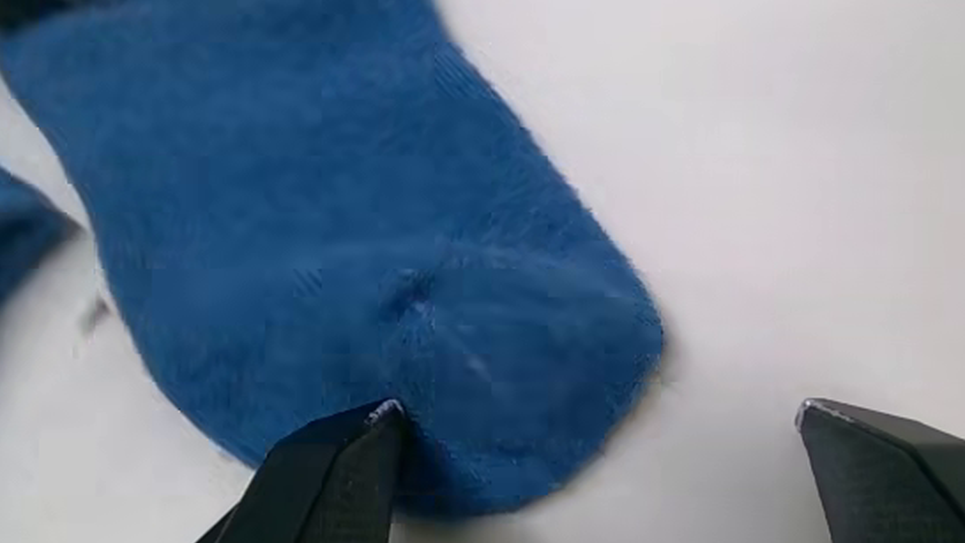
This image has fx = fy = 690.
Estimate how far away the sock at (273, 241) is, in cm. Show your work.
Actual span ≈ 7.4 cm
Edges: (134, 337), (491, 92)
Span in pixels = √((491 - 134)² + (337 - 92)²) = 433 px
Distance = focal length · actual span / span in pixels = 690 · 7.4 / 433 = 11.8 cm
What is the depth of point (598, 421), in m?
0.101
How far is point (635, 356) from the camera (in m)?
0.103
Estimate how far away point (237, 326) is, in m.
0.104
